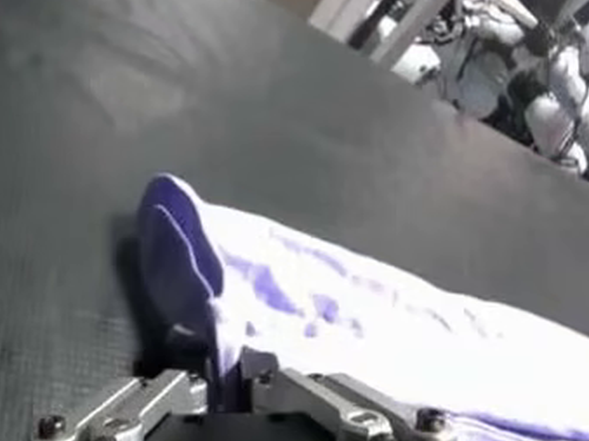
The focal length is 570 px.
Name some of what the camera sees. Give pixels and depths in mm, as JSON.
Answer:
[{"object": "lavender fabric", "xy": [179, 259], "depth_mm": 251}]

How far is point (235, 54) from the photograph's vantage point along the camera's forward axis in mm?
420

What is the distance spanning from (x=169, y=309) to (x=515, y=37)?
2232 mm

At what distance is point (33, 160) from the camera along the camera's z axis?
239 millimetres

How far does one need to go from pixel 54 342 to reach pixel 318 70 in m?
0.362

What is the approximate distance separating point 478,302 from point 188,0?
11.70 inches

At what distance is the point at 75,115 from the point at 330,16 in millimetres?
1110

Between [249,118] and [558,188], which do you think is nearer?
[249,118]

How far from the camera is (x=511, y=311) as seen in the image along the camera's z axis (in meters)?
0.371

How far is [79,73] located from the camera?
0.971 feet

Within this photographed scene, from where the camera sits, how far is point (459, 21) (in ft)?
7.300

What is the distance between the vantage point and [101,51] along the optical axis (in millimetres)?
323

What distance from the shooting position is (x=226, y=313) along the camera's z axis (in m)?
0.243

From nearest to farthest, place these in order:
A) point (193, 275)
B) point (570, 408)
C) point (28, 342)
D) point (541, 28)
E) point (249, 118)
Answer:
point (28, 342)
point (193, 275)
point (570, 408)
point (249, 118)
point (541, 28)

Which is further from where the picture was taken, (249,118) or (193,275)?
(249,118)

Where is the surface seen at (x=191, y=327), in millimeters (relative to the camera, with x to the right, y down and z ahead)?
(-45, 47, 246)

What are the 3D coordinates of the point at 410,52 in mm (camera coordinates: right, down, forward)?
(564, -835, 2978)

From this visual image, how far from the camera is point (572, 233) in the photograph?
607mm
